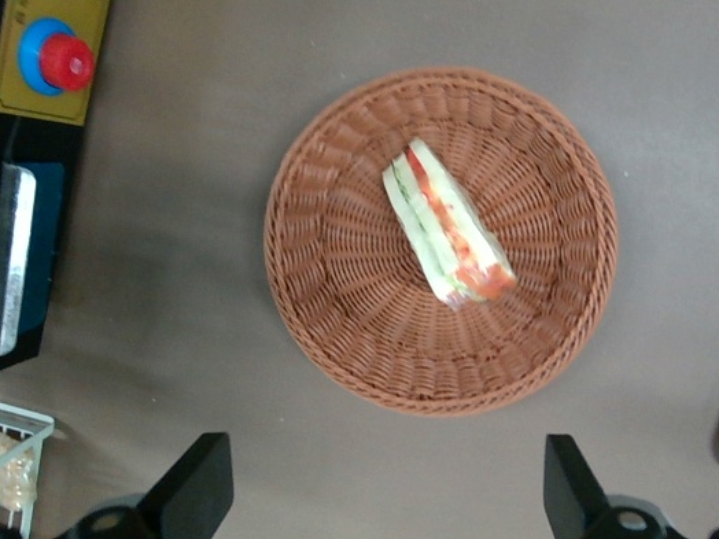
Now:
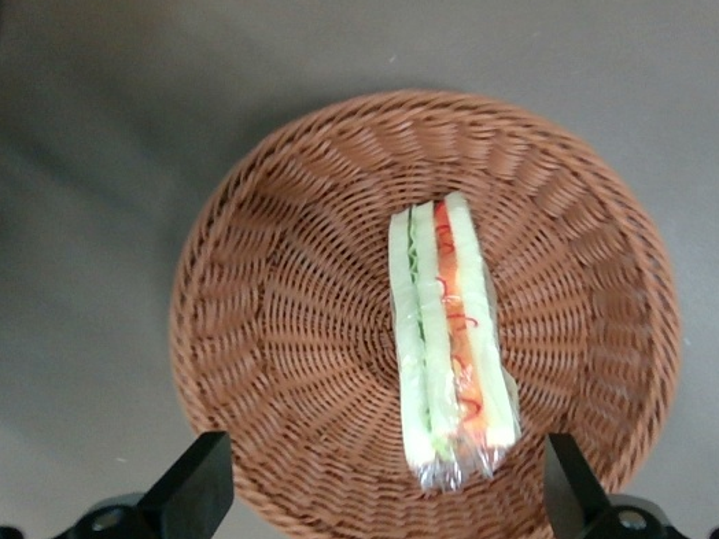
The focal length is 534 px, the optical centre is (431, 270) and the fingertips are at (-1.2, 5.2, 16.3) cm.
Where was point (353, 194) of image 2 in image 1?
[353, 171]
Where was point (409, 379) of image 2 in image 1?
[422, 254]
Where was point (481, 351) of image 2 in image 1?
[458, 220]
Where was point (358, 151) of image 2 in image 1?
[344, 141]
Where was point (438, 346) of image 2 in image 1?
[434, 230]
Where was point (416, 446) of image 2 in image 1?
[436, 287]
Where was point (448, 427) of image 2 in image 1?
[453, 267]
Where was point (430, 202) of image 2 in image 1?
[402, 153]
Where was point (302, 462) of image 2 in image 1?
[359, 345]
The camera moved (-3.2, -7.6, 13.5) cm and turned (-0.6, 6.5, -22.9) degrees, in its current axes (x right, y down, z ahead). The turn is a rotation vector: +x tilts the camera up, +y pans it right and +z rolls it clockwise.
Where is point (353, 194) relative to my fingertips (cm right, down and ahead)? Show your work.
Same point in image 1: (353, 171)
Lens distortion: small
Corrected for the turn = (353, 171) rotated by (0.6, -6.5, 22.9) degrees = (338, 128)
Parallax in y = 128 - 194 = -66 px
Pixels from centre = 128 - 270 = -142 px
Depth = (focal length × move down - pixels from centre × move ahead) / parallax = (534 × (-7.6) - (-142) × 13.5) / (-66) = (-4058.4 - (-1917)) / (-66) = -2141.4 / (-66) = 32.4 cm
Right of the camera = (x - centre x) × depth / focal length = (353 - 431) × 32.4 / 534 = -4.7 cm
Down from the camera = (y - centre y) × depth / focal length = (194 - 270) × 32.4 / 534 = -4.6 cm
From the fingertips = (right, down, depth) - fingertips = (-4.7, -4.6, 32.4) - (-1.2, 5.2, 16.3) = (-3.5, -9.8, 16.1) cm
Is that point where the fingertips would close? no
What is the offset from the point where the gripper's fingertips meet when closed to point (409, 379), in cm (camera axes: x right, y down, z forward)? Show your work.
Same point in image 1: (422, 254)
Lens distortion: small
Corrected for the turn = (422, 254) rotated by (0.6, -6.5, 22.9) degrees = (371, 234)
Parallax in y = 234 - 379 = -145 px
Pixels from centre = 234 - 270 = -36 px
Depth = (focal length × move down - pixels from centre × move ahead) / parallax = (534 × (-7.6) - (-36) × 13.5) / (-145) = (-4058.4 - (-486)) / (-145) = -3572.4 / (-145) = 24.6 cm
Right of the camera = (x - centre x) × depth / focal length = (409 - 431) × 24.6 / 534 = -1.0 cm
Down from the camera = (y - centre y) × depth / focal length = (379 - 270) × 24.6 / 534 = 5.0 cm
From the fingertips = (right, down, depth) - fingertips = (-1.0, 5.0, 24.6) - (-1.2, 5.2, 16.3) = (0.2, -0.2, 8.3) cm
Is that point where the fingertips would close? no
